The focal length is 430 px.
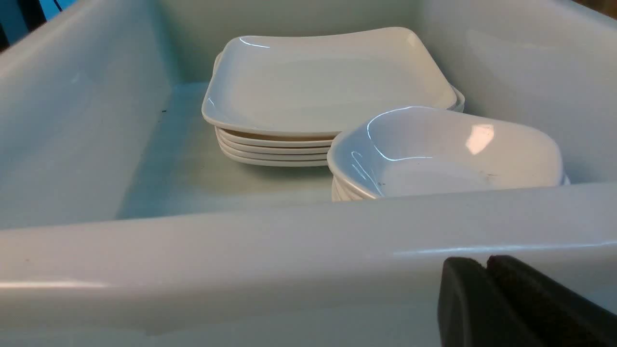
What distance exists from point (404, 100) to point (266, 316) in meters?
0.318

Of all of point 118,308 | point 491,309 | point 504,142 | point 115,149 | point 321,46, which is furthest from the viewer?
point 321,46

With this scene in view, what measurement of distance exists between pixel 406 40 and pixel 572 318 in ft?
1.548

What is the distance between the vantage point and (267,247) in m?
0.127

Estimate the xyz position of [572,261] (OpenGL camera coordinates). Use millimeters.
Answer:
(74, -23, -124)

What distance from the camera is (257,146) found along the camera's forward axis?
37.2cm

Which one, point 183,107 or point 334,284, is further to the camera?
point 183,107

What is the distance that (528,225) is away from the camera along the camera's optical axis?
0.130 meters

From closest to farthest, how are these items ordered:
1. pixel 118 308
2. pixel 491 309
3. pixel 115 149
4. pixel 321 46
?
pixel 491 309, pixel 118 308, pixel 115 149, pixel 321 46

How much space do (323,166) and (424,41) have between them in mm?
244

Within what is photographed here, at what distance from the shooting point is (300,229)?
0.131 metres

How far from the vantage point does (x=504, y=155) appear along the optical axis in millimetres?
271

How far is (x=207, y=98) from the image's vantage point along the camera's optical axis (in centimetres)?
40.3

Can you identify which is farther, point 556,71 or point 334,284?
point 556,71

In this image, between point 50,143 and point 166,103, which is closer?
point 50,143

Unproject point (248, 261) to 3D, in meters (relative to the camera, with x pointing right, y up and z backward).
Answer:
(-0.018, -0.024, -0.123)

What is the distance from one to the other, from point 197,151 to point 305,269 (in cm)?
35.5

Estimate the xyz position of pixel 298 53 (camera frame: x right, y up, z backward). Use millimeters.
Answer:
(-13, 146, -506)

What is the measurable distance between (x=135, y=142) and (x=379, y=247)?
1.206 feet

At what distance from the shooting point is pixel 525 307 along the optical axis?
0.092 meters

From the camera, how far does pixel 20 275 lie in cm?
12.1

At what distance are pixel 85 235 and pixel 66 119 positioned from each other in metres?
0.226

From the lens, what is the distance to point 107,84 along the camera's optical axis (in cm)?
38.5
